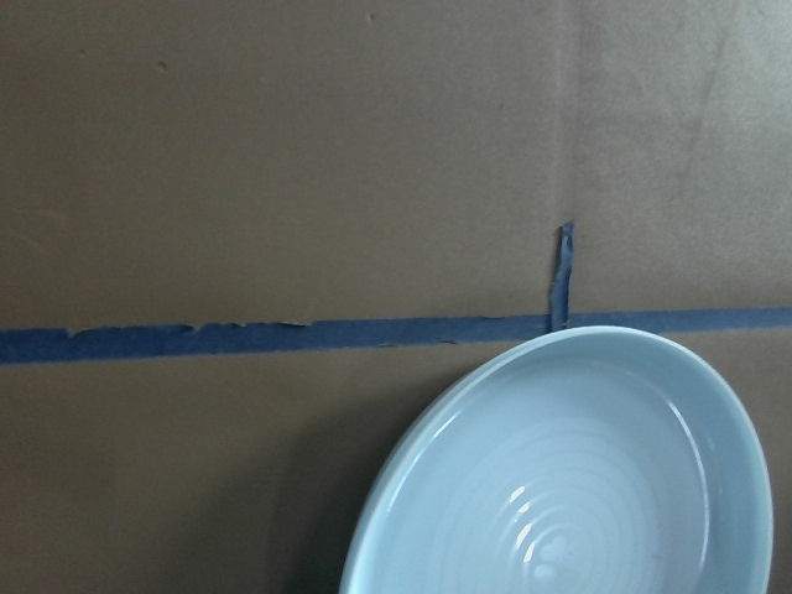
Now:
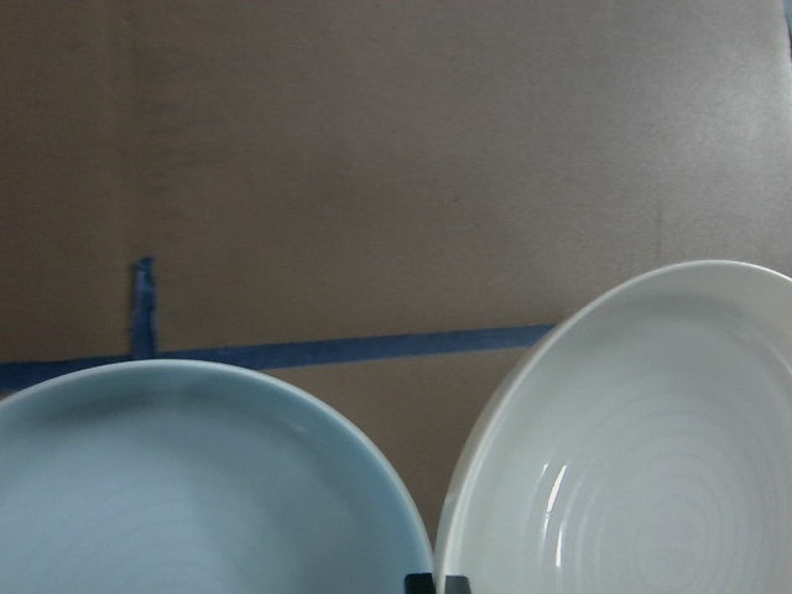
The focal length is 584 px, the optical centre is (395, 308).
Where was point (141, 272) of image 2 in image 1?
[565, 237]
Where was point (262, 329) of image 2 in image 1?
[647, 298]
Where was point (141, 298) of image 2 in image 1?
[563, 262]
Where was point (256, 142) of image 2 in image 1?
[664, 115]
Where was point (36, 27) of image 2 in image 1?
out of view
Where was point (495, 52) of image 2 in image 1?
out of view
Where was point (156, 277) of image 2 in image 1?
[576, 243]
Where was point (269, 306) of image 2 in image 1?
[654, 276]
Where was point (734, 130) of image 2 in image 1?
out of view
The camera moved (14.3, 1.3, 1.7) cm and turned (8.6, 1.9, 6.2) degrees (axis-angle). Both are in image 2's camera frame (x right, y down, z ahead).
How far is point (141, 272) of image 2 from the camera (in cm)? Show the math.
Match in image 1: (565, 237)
Lens distortion: small
With the camera's turn undone = (565, 237) rotated by (-8.6, -1.9, -6.2) degrees = (539, 309)
Parallax in x = 539 − 141 = 398 px
Pixels from centre = 539 − 395 = 144 px
Depth = (focal length × move right − pixels from centre × move ahead) / parallax = (584 × 14.3 − 144 × 1.7) / 398 = (8351.2 − 244.8) / 398 = 8106.4 / 398 = 20.4 cm
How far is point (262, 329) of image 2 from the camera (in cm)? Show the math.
Match in image 1: (647, 298)
Lens distortion: small
With the camera's turn undone = (647, 298) rotated by (-8.6, -1.9, -6.2) degrees = (628, 359)
Parallax in x = 628 − 262 = 366 px
Pixels from centre = 628 − 395 = 233 px
Depth = (focal length × move right − pixels from centre × move ahead) / parallax = (584 × 14.3 − 233 × 1.7) / 366 = (8351.2 − 396.1) / 366 = 7955.1 / 366 = 21.7 cm
